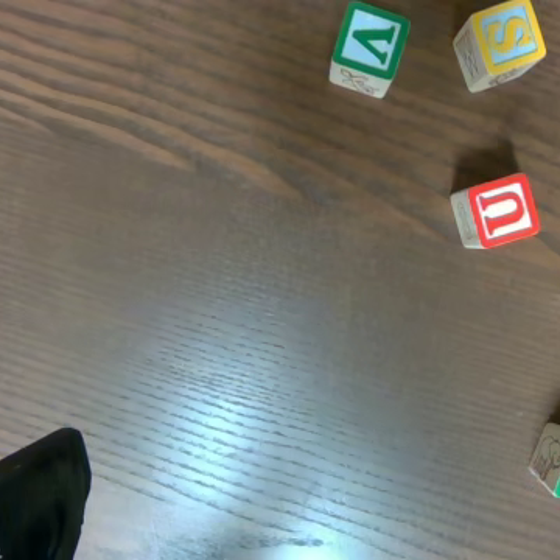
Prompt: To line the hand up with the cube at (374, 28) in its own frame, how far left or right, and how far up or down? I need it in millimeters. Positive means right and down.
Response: 22, -75

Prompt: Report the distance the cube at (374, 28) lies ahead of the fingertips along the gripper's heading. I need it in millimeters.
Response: 189

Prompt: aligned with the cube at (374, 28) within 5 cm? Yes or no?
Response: no

